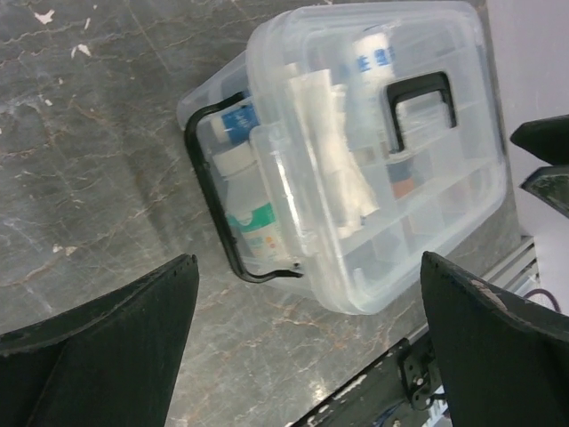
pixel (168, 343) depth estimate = 11.9 centimetres.
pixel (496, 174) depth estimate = 30.9 centimetres.
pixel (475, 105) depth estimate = 28.7 centimetres.
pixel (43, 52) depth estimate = 24.3 centimetres.
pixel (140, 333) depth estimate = 10.1 centimetres.
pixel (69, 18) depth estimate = 25.1 centimetres.
